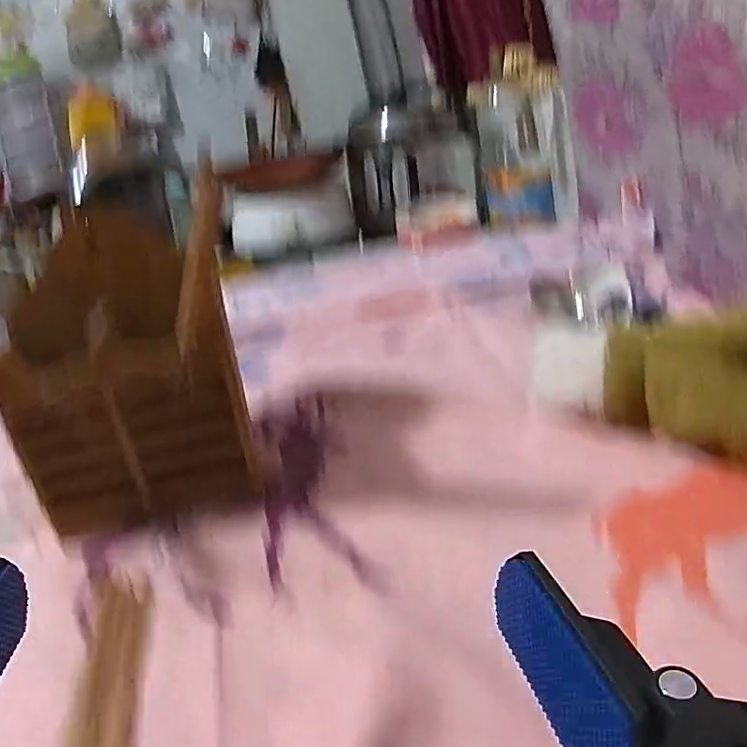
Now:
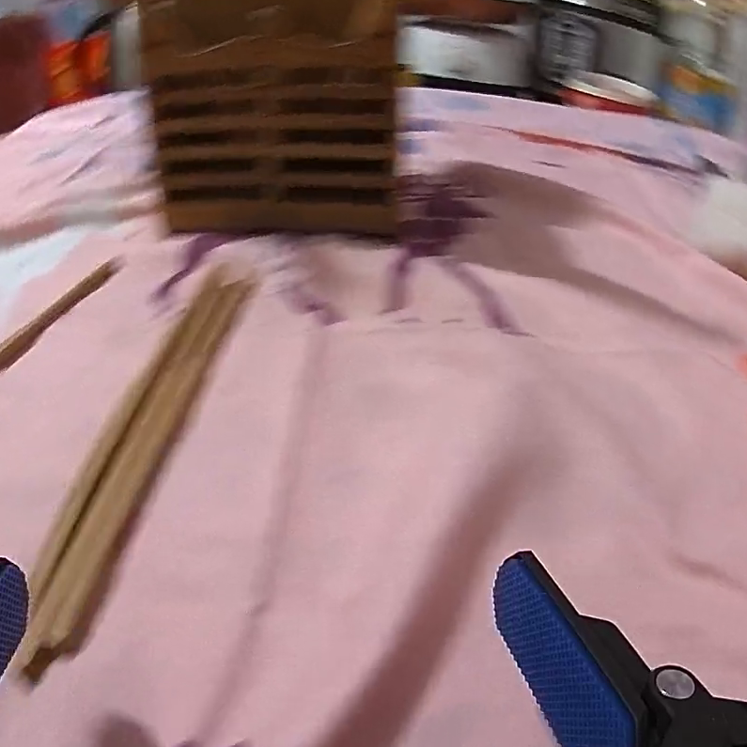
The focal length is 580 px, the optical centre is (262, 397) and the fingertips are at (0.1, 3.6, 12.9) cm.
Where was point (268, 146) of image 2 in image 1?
[126, 444]
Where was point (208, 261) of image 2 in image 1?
[105, 566]
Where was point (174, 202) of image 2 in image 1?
[59, 511]
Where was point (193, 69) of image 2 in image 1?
[42, 402]
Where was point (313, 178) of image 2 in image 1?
[174, 463]
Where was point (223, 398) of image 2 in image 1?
[156, 714]
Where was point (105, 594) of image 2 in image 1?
out of view
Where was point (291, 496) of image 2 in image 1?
out of view
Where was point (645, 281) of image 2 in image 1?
[494, 467]
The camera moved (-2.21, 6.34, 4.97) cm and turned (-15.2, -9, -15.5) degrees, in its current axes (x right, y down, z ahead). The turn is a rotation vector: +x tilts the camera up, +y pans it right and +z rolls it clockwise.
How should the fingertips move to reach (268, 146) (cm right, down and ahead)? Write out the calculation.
Match in image 1: (126, 444)
Lens distortion: too large to triangulate
Depth ~ 29.0 cm
Right of the camera ~ 0.3 cm
Down from the camera ~ -13.5 cm
Offset = (right, down, depth) - fingertips = (0.3, -13.5, 29.0) - (0.1, 3.6, 12.9) = (0.2, -17.1, 16.1) cm
Between the fingers? no
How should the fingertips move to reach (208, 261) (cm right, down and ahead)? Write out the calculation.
Match in image 1: (105, 566)
Lens distortion: too large to triangulate
Depth ~ 29.6 cm
Right of the camera ~ -2.8 cm
Down from the camera ~ -7.1 cm
Offset = (right, down, depth) - fingertips = (-2.8, -7.1, 29.6) - (0.1, 3.6, 12.9) = (-2.9, -10.7, 16.7) cm
Between the fingers? no
